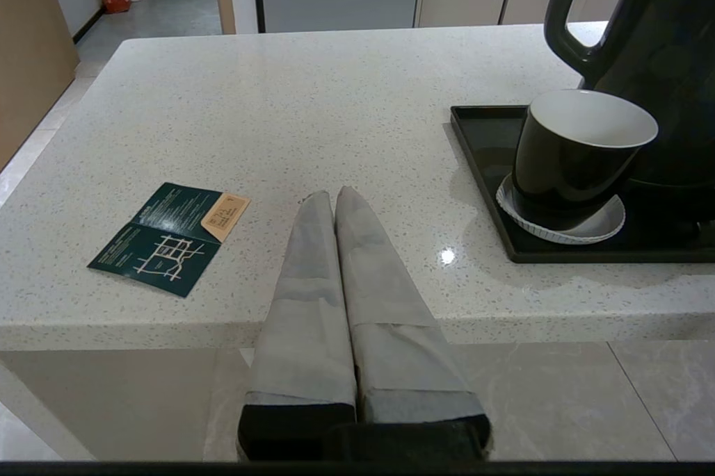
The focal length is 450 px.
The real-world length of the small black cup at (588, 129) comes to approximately 0.119 metres.
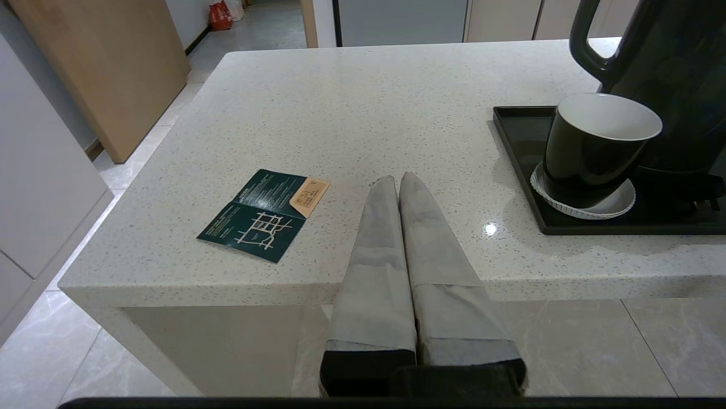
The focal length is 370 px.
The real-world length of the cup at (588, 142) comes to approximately 0.120 metres.
